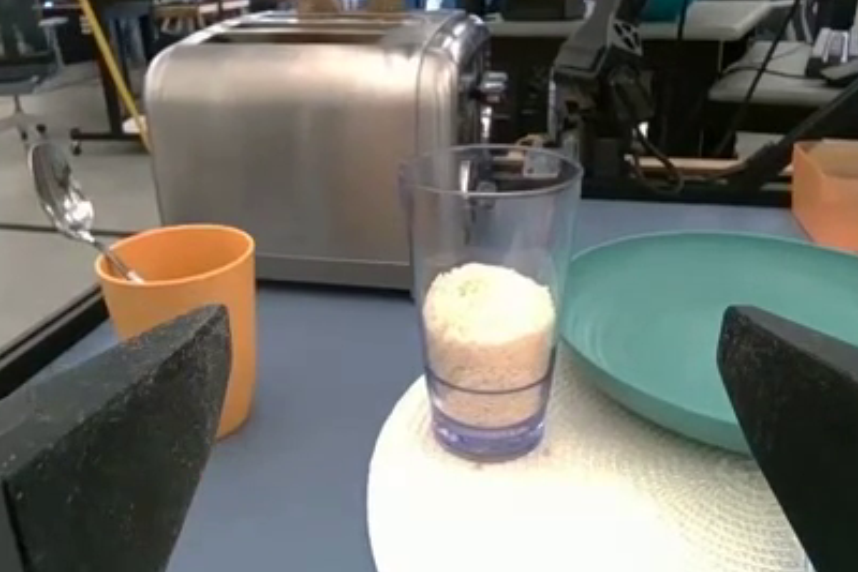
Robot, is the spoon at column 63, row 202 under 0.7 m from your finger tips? yes
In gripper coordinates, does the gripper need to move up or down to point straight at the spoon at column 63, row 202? down
